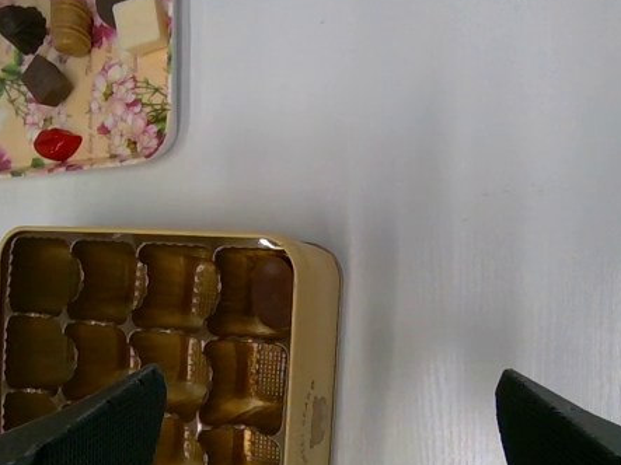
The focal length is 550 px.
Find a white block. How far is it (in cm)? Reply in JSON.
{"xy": [142, 20], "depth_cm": 30.6}
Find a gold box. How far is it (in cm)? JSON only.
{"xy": [98, 304], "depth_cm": 29.7}
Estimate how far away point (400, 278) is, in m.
0.28
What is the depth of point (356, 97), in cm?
28.5
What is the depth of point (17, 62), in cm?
35.7
